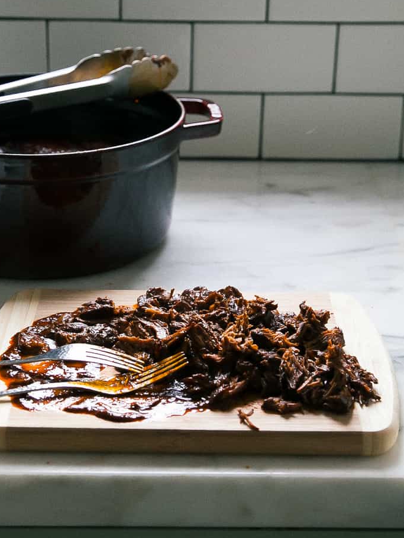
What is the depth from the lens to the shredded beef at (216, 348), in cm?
83.0
